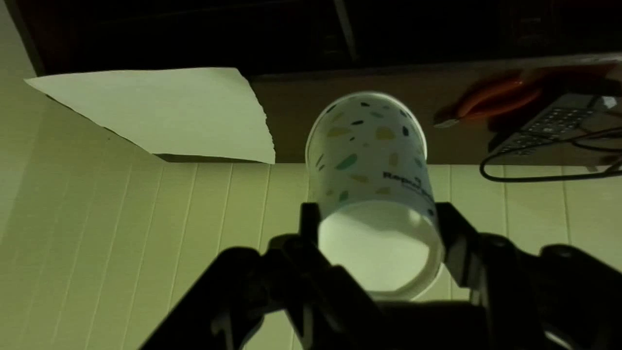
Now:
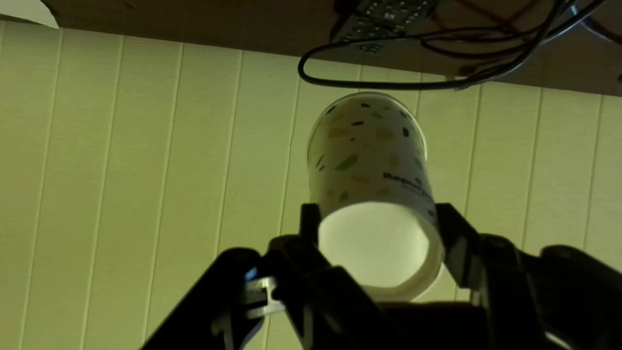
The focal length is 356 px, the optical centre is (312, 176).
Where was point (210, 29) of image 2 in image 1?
hidden
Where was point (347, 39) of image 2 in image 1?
[507, 148]
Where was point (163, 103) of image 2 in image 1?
hidden
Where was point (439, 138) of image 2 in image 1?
[595, 222]
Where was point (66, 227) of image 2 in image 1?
hidden
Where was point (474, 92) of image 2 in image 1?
[621, 178]
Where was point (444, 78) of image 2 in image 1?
[586, 169]
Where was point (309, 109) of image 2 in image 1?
[463, 205]
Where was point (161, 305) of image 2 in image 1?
out of view
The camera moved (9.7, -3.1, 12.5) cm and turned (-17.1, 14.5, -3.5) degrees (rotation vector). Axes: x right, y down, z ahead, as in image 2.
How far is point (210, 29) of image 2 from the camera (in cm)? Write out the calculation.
In image 1: hidden, so can't triangulate
Estimated depth ~ 41.2 cm
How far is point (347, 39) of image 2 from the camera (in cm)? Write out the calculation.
In image 1: (507, 148)
Lens distortion: small
Corrected for the turn = (507, 148) rotated by (17.1, -14.5, 3.5) degrees = (414, 53)
Shift in x = 414 - 347 = 67 px
Pixels from centre = 414 - 312 = 102 px
Depth = (focal length * move right - pixels from centre * move ahead) / shift = (356 * 9.7 - 102 * 12.5) / 67 = (3453.2 - 1275) / 67 = 2178.2 / 67 = 32.5 cm
